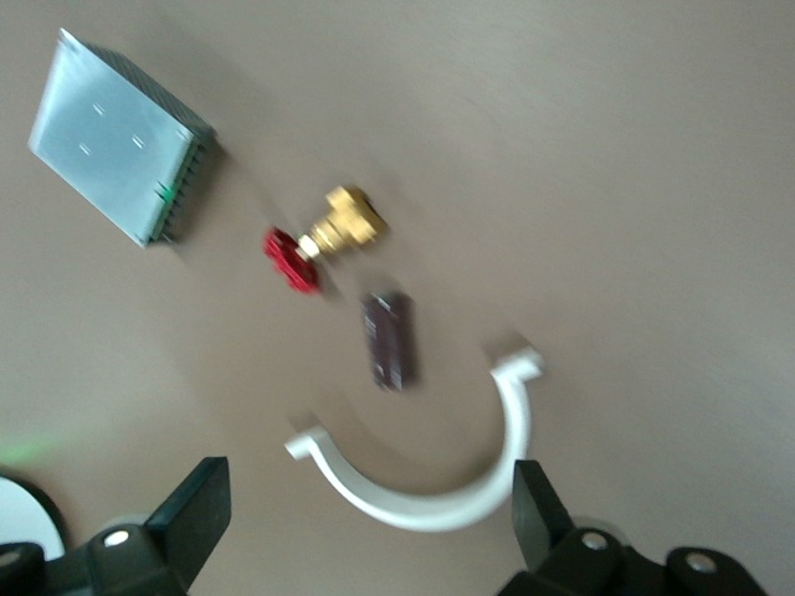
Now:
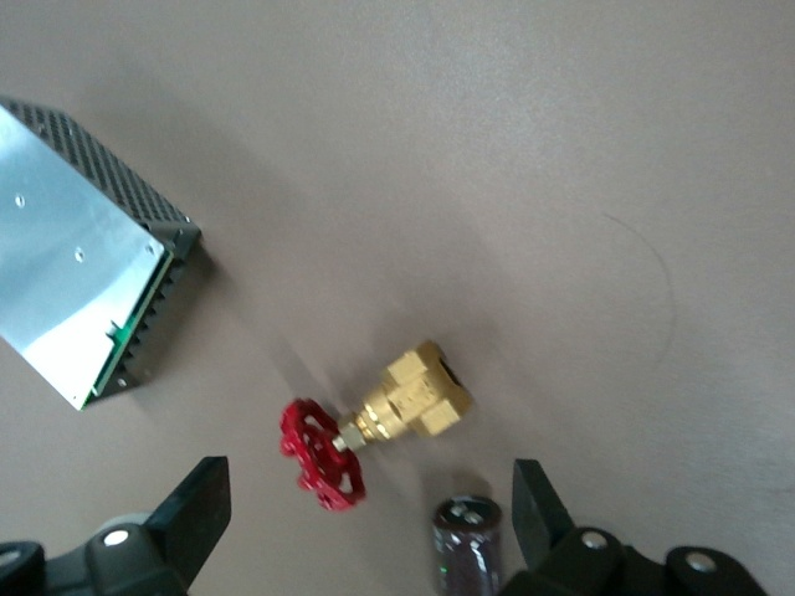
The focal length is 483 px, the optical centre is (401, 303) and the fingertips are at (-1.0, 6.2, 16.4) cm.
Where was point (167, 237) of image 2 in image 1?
[193, 128]
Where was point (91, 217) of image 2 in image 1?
[144, 115]
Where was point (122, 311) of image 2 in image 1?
[167, 177]
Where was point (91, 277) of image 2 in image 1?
[145, 155]
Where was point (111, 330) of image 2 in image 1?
[160, 191]
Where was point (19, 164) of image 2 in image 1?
[97, 84]
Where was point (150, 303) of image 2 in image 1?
[185, 175]
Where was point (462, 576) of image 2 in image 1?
[378, 342]
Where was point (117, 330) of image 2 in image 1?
[165, 192]
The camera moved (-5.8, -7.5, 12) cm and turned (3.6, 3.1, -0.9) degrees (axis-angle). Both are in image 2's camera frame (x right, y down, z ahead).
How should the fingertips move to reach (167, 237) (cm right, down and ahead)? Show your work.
Same point in image 1: (193, 128)
Lens distortion: small
Without the rotation = (193, 128) rotated by (-3.6, -3.1, 0.9) degrees = (169, 154)
Disparity in y = 154 − 237 = -83 px
Pixels from centre = 154 − 303 = -149 px
Depth = (focal length × move down − pixels from centre × move ahead) / disparity = (483 × (-7.5) − (-149) × 12) / (-83) = (-3622.5 − (-1788)) / (-83) = -1834.5 / (-83) = 22.1 cm
Right of the camera = (x − centre x) × depth / focal length = (167 − 401) × 22.1 / 483 = -10.7 cm
Down from the camera = (y − centre y) × depth / focal length = (237 − 303) × 22.1 / 483 = -3.0 cm
From the fingertips = (right, down, depth) − fingertips = (-10.7, -3.0, 22.1) − (-1.0, 6.2, 16.4) = (-9.7, -9.2, 5.7) cm
Is that point where the fingertips would close? no
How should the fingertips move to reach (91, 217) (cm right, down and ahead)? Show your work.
Same point in image 1: (144, 115)
Lens distortion: small
Without the rotation = (144, 115) rotated by (-3.6, -3.1, 0.9) degrees = (119, 140)
Disparity in y = 140 − 217 = -77 px
Pixels from centre = 140 − 303 = -163 px
Depth = (focal length × move down − pixels from centre × move ahead) / disparity = (483 × (-7.5) − (-163) × 12) / (-77) = (-3622.5 − (-1956)) / (-77) = -1666.5 / (-77) = 21.6 cm
Right of the camera = (x − centre x) × depth / focal length = (91 − 401) × 21.6 / 483 = -13.9 cm
Down from the camera = (y − centre y) × depth / focal length = (217 − 303) × 21.6 / 483 = -3.8 cm
From the fingertips = (right, down, depth) − fingertips = (-13.9, -3.8, 21.6) − (-1.0, 6.2, 16.4) = (-12.9, -10.0, 5.2) cm
Is that point where the fingertips would close? no
